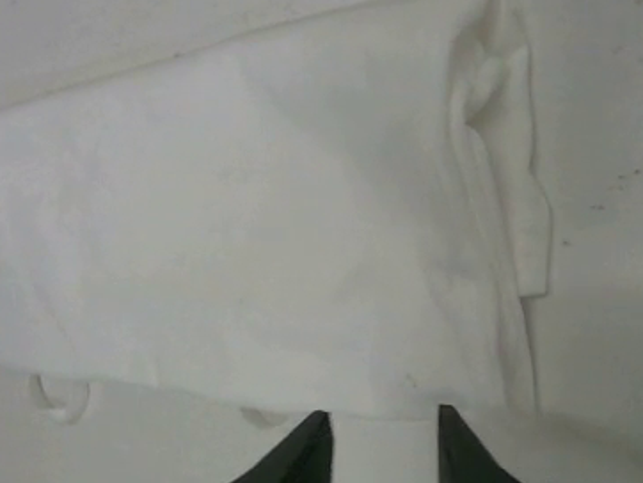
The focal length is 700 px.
Is the target, the white garment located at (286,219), left or right of where the fingers are?
a. left b. right
Answer: a
how far is the white garment in front of gripper along the direction its pointing
a. 17.8 centimetres b. 8.9 centimetres
Answer: b
